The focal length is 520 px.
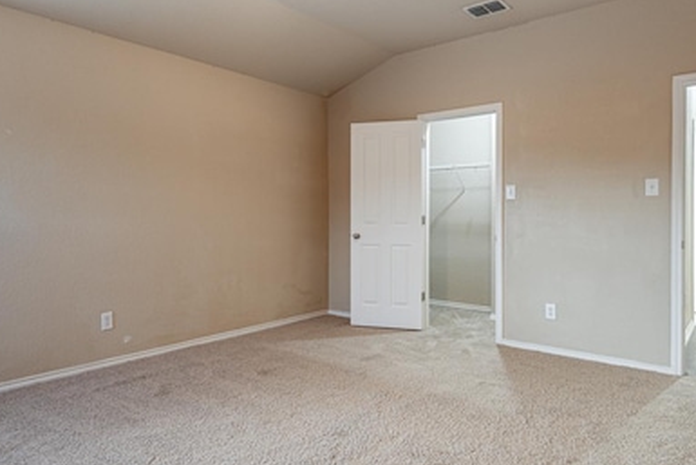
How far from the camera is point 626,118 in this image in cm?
386

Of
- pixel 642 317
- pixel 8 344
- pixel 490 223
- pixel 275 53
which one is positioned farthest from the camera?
pixel 490 223

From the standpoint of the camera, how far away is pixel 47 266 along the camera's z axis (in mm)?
3382

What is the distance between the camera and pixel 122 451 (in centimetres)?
238

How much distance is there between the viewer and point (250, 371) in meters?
3.64

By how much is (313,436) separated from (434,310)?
3743 mm

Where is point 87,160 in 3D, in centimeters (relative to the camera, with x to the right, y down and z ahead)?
(-184, -51, 358)

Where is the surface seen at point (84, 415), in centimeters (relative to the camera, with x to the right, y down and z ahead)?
(-147, 101, 281)

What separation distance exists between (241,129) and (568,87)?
9.06 feet

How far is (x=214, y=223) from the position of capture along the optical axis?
4.51m

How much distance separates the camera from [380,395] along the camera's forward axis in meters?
3.18

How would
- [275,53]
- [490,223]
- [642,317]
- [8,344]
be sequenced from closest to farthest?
[8,344]
[642,317]
[275,53]
[490,223]

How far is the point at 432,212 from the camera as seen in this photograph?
6.66m

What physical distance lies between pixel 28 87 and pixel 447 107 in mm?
3335

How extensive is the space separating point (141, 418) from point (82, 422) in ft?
1.01

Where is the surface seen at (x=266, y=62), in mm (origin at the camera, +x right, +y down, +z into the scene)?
(-737, -1522, 4635)

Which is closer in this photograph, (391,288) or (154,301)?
(154,301)

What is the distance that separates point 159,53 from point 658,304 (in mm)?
4118

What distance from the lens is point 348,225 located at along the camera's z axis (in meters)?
5.61

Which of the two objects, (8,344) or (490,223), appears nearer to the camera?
(8,344)

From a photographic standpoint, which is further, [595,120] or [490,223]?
[490,223]

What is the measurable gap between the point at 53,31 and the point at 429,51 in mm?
3119

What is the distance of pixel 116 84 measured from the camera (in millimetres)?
3746
